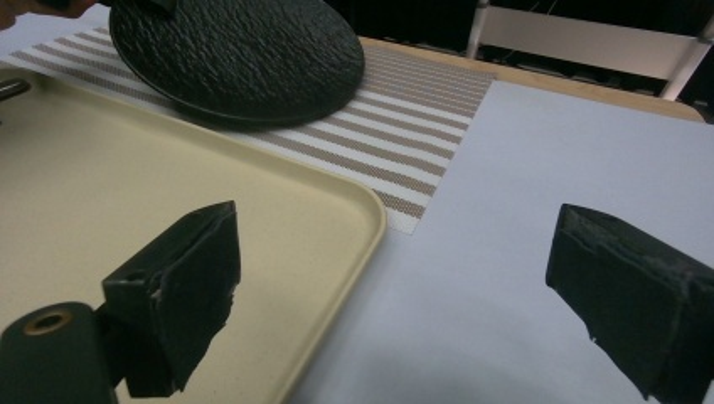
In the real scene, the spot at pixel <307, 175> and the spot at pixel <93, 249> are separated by 11.9 cm, point to point.
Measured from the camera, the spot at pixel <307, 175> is 22.7 cm away.
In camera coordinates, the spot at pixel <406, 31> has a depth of 213.5 cm.
